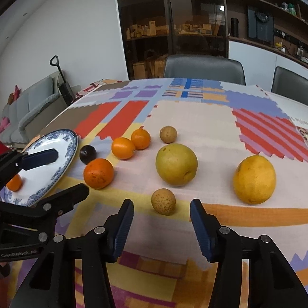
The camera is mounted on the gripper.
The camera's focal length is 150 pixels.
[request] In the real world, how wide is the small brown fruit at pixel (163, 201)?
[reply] 1.0 in.
